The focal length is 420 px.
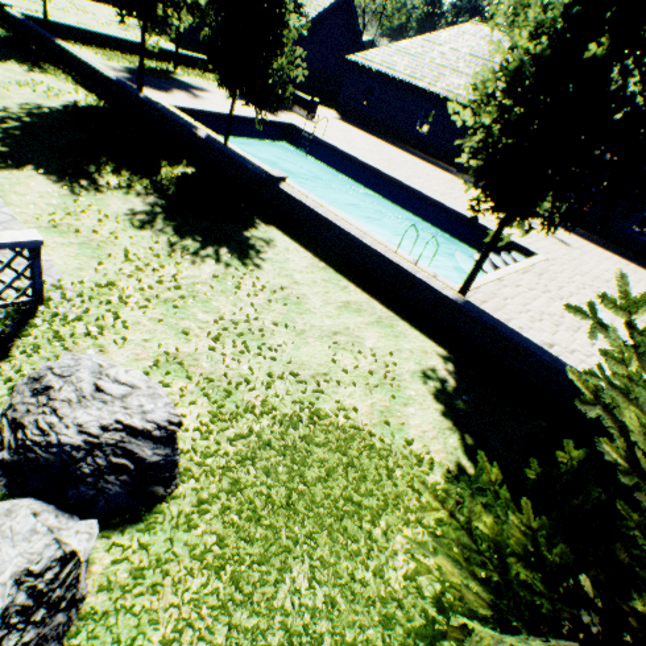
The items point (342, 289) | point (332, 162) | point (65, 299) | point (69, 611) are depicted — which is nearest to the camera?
point (69, 611)

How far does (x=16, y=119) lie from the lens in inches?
437

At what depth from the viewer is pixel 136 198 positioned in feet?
31.3

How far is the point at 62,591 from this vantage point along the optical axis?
9.69ft

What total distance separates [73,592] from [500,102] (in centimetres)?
925

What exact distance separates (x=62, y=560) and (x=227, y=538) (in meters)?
1.43

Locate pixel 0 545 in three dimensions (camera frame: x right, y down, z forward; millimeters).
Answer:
(-2359, 1625, 2887)

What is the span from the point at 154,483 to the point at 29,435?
1220mm

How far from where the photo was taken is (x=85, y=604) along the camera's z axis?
3.16m

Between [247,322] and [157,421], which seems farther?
[247,322]

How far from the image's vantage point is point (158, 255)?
25.4 feet

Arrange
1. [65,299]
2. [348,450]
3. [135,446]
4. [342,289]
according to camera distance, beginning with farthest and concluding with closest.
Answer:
[342,289] → [65,299] → [348,450] → [135,446]

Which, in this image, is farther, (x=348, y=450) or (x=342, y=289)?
(x=342, y=289)

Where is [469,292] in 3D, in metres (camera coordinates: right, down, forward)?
(3.84, -0.80, 11.41)

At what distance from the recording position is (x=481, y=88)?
26.7 ft

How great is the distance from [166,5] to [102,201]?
389 inches

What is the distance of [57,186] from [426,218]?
14921 mm

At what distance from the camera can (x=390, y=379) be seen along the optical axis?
278 inches

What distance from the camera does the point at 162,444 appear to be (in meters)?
4.10

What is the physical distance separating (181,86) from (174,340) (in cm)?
2100

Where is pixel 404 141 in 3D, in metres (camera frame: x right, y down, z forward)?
(5.48, -12.40, 29.90)

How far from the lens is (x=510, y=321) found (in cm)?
1070

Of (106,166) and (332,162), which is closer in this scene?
(106,166)
